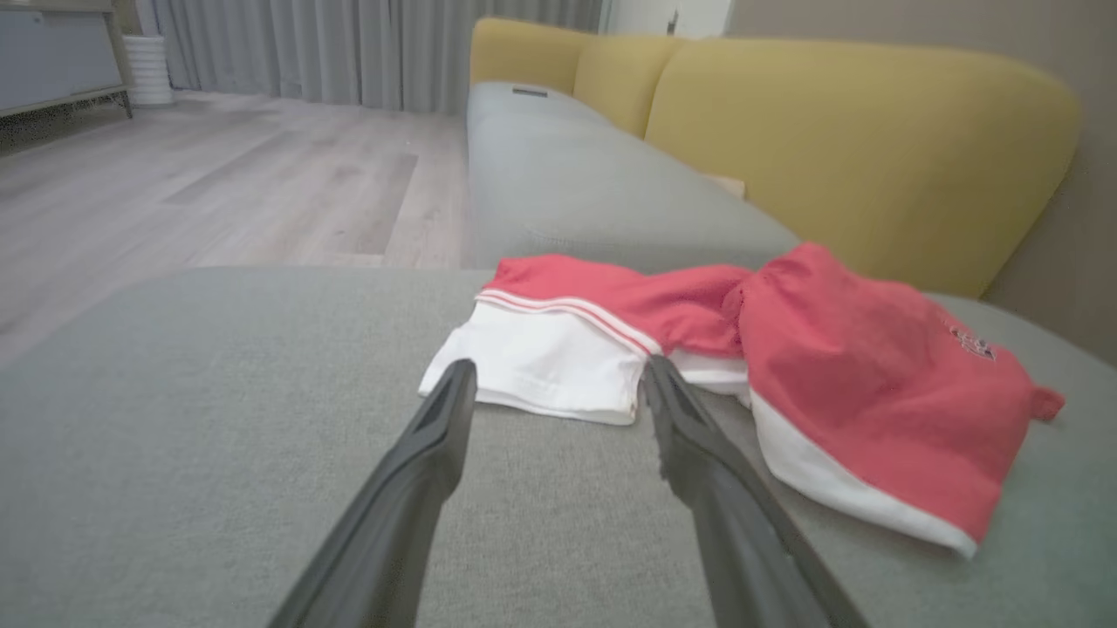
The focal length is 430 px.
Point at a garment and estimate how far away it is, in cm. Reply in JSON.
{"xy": [894, 404], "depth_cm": 25.7}
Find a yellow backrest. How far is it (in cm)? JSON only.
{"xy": [897, 145], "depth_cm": 65.6}
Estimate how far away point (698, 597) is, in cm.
17.7
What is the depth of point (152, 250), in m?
1.052
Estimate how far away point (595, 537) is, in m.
0.193
